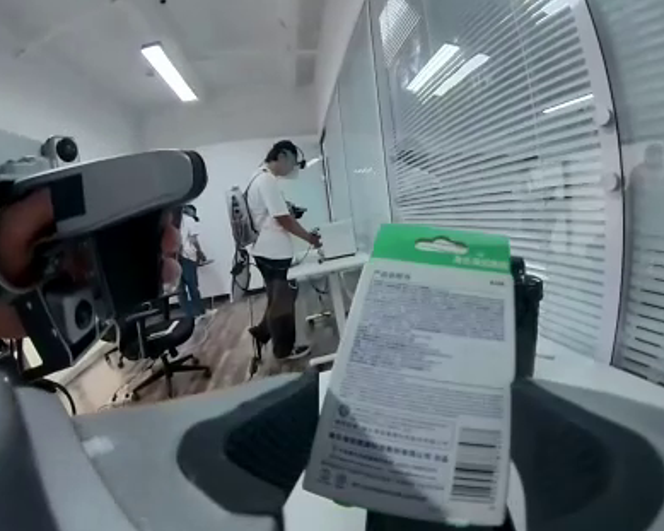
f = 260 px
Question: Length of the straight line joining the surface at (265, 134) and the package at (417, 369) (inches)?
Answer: About 206.1 inches.

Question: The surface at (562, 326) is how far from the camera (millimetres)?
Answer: It's 407 millimetres away.

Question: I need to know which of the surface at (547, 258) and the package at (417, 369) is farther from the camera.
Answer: My answer is the surface at (547, 258).

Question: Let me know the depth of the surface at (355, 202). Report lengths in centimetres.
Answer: Estimated at 225.4 centimetres.

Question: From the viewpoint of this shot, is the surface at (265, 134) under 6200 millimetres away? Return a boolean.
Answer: True

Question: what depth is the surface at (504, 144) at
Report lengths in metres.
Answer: It's about 0.490 metres away.

